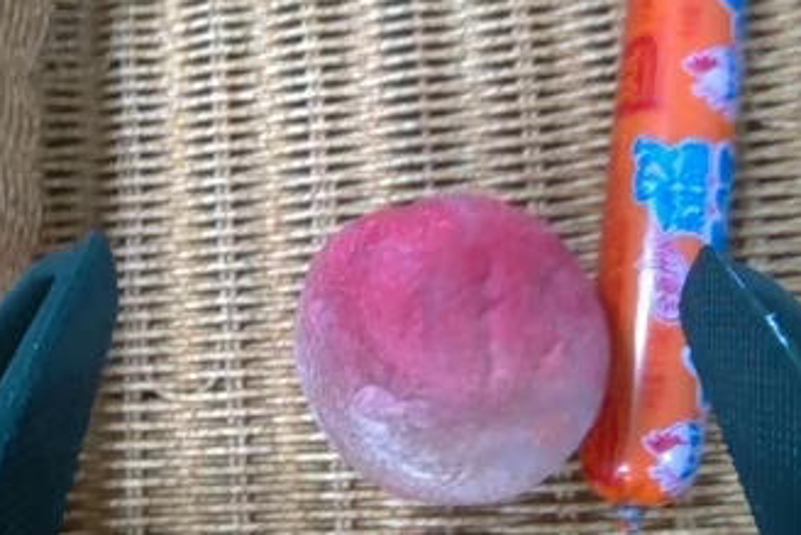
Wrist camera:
From the camera's spot, on which side of the sausage should I tell someone to look for the peach, left or right?
A. right
B. left
B.
If the sausage were pushed toward the right edge of the photo, would it get horizontally farther from the peach?
A. no
B. yes
B.
Suppose a haze effect is added that grows stronger toward the top of the picture; which of the sausage or the peach looks hazier?
A. the sausage
B. the peach
A.
